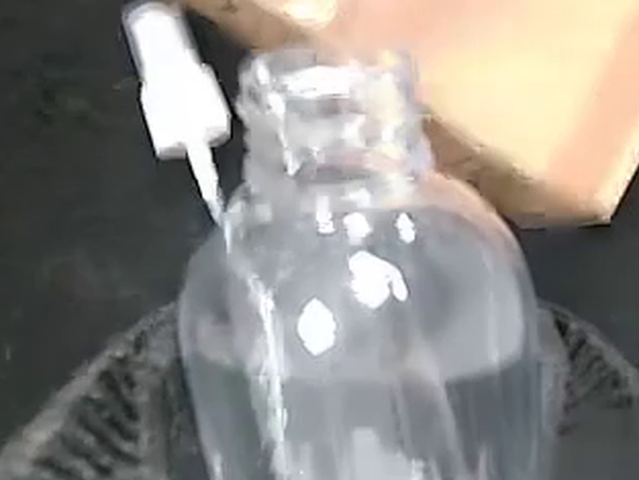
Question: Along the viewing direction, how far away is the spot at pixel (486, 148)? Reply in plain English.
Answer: The depth of the spot at pixel (486, 148) is 0.256 meters.

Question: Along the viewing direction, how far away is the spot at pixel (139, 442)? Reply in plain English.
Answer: The depth of the spot at pixel (139, 442) is 0.107 meters.

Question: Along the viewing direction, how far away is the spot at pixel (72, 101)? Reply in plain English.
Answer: The depth of the spot at pixel (72, 101) is 0.285 meters.

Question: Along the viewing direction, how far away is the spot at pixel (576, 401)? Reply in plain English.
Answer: The depth of the spot at pixel (576, 401) is 0.106 meters.

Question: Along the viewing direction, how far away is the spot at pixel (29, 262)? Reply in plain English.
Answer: The depth of the spot at pixel (29, 262) is 0.281 meters.

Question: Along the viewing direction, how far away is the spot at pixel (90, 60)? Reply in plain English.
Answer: The depth of the spot at pixel (90, 60) is 0.286 meters.

